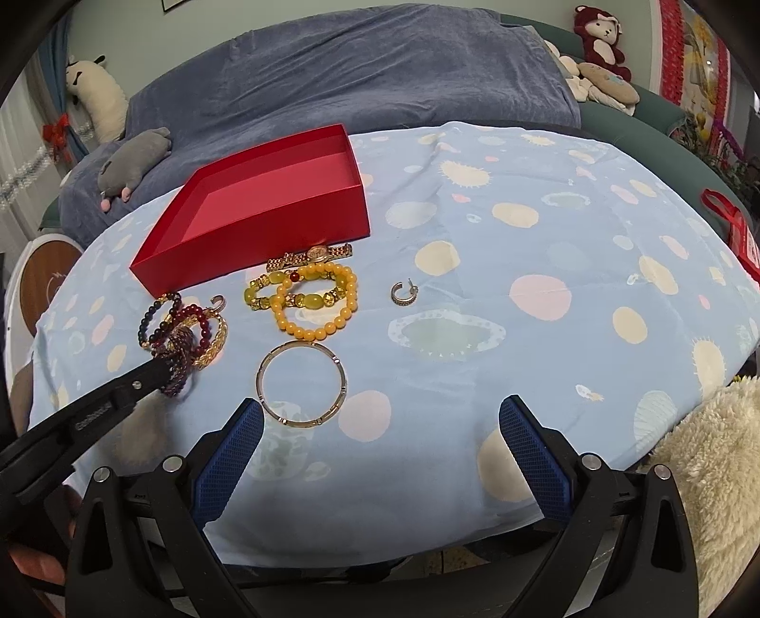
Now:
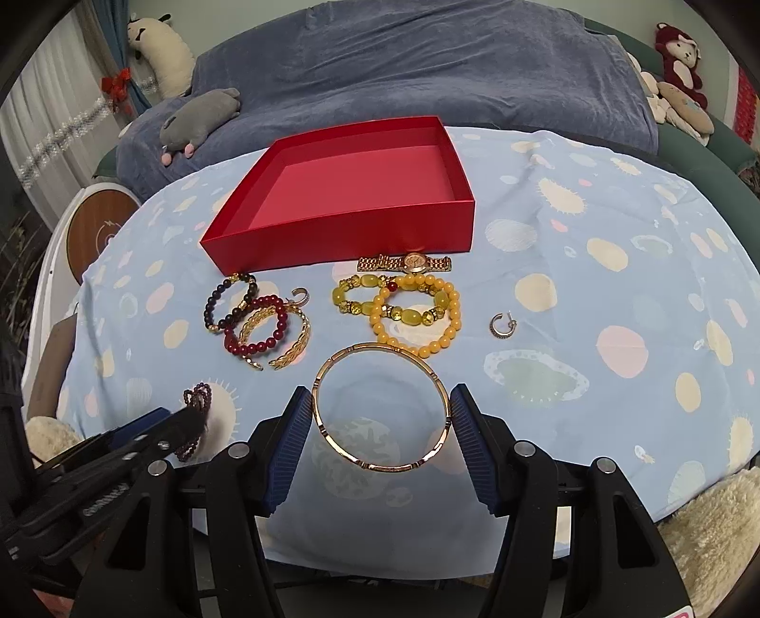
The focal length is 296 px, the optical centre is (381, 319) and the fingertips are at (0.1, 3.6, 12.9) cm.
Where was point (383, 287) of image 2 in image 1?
[286, 279]
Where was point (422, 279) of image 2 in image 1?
[322, 267]
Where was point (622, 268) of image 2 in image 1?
[532, 224]
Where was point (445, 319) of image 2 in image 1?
[345, 299]
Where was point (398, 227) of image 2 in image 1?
[296, 224]
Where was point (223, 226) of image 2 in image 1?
[149, 252]
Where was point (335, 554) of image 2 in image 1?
[287, 546]
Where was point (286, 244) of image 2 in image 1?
[201, 257]
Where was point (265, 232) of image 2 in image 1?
[183, 248]
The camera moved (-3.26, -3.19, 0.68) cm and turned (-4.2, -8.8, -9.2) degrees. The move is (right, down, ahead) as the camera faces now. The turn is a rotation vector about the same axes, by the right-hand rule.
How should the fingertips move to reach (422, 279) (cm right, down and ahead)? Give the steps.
In image 1: (322, 267)
Lens distortion: small
With the camera's turn undone = (322, 267) rotated by (4.2, 8.8, 9.2) degrees = (378, 240)
Disparity in x = 378 − 422 = -44 px
Pixels from centre = 378 − 381 = -3 px
Depth = (focal length × move right − pixels from centre × move ahead) / disparity = (296 × (-3.26) − (-3) × 0.68) / (-44) = (-964.96 − (-2.04)) / (-44) = -962.92 / (-44) = 21.9 cm
Right of the camera = (x − centre x) × depth / focal length = (422 − 381) × 21.9 / 296 = 3.0 cm
Down from the camera = (y − centre y) × depth / focal length = (279 − 319) × 21.9 / 296 = -3.0 cm
Offset = (right, down, depth) − fingertips = (3.0, -3.0, 21.9) − (0.1, 3.6, 12.9) = (2.9, -6.6, 9.0) cm
If I closed now, would that point be between the fingertips? no
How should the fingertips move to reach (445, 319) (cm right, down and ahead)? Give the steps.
In image 1: (345, 299)
Lens distortion: small
With the camera's turn undone = (345, 299) rotated by (4.2, 8.8, 9.2) degrees = (396, 275)
Disparity in x = 396 − 445 = -49 px
Pixels from centre = 396 − 381 = 15 px
Depth = (focal length × move right − pixels from centre × move ahead) / disparity = (296 × (-3.26) − 15 × 0.68) / (-49) = (-964.96 − 10.2) / (-49) = -975.16 / (-49) = 19.9 cm
Right of the camera = (x − centre x) × depth / focal length = (445 − 381) × 19.9 / 296 = 4.3 cm
Down from the camera = (y − centre y) × depth / focal length = (319 − 319) × 19.9 / 296 = 0.0 cm
Offset = (right, down, depth) − fingertips = (4.3, 0.0, 19.9) − (0.1, 3.6, 12.9) = (4.2, -3.6, 7.0) cm
If I closed now, would that point be between the fingertips? no
